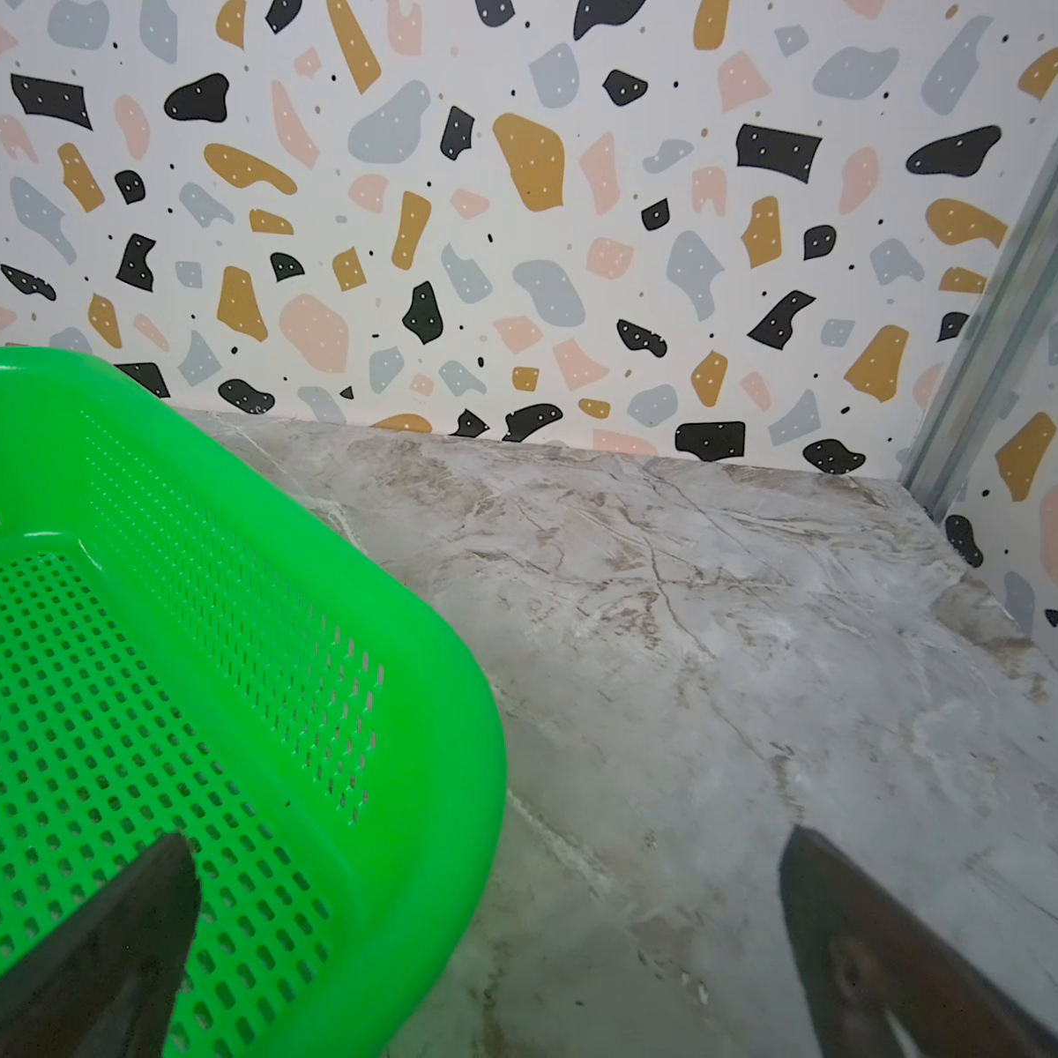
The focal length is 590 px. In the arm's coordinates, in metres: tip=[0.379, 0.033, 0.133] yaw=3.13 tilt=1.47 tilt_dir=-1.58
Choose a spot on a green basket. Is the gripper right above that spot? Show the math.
Green basket: pixel (18, 644)
Where the gripper would land: below the image
Gap right in the image ~ -0.213 m
Gap up in the image ~ 0.146 m
Image right, in the arm's axes = (cos(yaw), sin(yaw)) = (cos(3.13), sin(3.13)) = (-1.000, 0.012)
Image up, in the arm's axes = (-sin(yaw), cos(yaw)) = (-0.012, -1.000)
Move = gap right * image right + gap up * image up = -0.213 * (-1.000, 0.012) + 0.146 * (-0.012, -1.000) = (0.211, -0.149) m
Goal = tip + move = (0.379, 0.033) + (0.211, -0.149) = (0.590, -0.116) m
Length of the move = sqrt(0.211**2 + (-0.149)**2) = 0.258 m
Lined up (within 0.02 m)? 0.258 >= 0.02, so no
